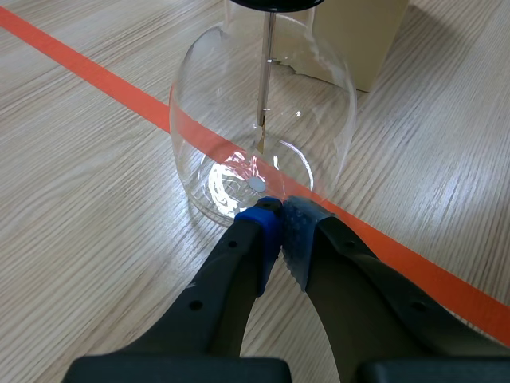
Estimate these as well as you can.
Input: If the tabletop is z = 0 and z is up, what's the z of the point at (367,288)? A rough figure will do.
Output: 9 cm.
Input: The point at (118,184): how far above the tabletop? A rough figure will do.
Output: 0 cm.
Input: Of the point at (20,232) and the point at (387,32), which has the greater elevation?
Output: The point at (387,32).
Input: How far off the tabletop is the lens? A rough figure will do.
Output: 17 cm.
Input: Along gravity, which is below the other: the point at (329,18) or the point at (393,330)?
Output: The point at (329,18).
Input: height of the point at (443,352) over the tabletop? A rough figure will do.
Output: 11 cm.
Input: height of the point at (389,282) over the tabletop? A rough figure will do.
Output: 10 cm.
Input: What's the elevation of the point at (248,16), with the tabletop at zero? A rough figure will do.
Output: 11 cm.
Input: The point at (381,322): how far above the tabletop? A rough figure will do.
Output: 9 cm.
